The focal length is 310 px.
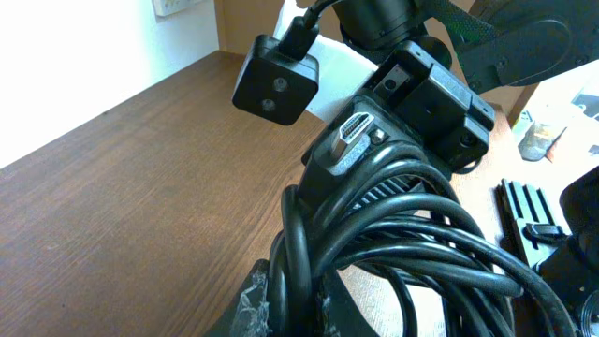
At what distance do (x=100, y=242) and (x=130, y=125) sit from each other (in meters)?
0.280

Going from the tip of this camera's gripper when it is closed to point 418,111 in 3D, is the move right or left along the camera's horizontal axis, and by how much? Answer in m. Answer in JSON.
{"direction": "right", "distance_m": 0.063}

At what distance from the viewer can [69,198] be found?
425mm

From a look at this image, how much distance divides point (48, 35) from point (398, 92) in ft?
1.913

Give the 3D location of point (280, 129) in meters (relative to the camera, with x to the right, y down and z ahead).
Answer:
(-0.039, -0.077, 0.598)

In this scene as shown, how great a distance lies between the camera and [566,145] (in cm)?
201.7

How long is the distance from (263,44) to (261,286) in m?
0.132

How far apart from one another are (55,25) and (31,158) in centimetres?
21.9

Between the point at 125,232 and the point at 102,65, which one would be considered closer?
the point at 125,232

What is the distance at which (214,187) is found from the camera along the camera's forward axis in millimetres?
459

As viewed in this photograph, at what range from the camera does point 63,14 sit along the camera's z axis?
19.47 inches

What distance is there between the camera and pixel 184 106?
25.53 inches

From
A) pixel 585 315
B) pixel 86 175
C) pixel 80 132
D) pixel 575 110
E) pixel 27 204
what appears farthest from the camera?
pixel 575 110

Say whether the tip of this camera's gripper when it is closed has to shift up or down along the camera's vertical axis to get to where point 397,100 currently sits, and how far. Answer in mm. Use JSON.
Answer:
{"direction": "up", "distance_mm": 71}

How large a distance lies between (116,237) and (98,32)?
41.0cm

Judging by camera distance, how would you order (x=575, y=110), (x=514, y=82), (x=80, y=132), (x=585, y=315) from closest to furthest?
(x=514, y=82) → (x=585, y=315) → (x=80, y=132) → (x=575, y=110)

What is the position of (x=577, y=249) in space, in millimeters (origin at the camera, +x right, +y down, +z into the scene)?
(267, 77, 289)

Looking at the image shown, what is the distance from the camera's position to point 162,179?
46.7 centimetres

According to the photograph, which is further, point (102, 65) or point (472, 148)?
point (102, 65)

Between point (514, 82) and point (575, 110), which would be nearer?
point (514, 82)

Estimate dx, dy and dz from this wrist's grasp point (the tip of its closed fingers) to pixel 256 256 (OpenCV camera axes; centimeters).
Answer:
(-5.2, 7.3, 27.6)

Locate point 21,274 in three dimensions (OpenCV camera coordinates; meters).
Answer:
(-0.309, 0.117, 0.334)

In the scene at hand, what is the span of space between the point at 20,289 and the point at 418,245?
0.416 metres

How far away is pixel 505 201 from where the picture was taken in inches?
18.36

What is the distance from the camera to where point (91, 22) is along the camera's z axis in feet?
1.774

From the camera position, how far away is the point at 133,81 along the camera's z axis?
661mm

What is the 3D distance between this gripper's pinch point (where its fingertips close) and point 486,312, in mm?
77
